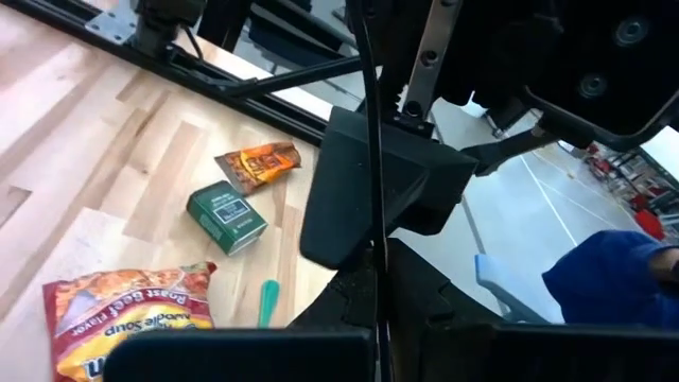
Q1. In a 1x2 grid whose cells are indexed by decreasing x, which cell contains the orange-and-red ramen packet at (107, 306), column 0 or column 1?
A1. Column 1.

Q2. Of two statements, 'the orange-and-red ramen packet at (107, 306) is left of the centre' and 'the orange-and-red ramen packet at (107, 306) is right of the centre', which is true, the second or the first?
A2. The first.

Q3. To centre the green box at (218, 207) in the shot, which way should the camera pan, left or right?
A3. Left.

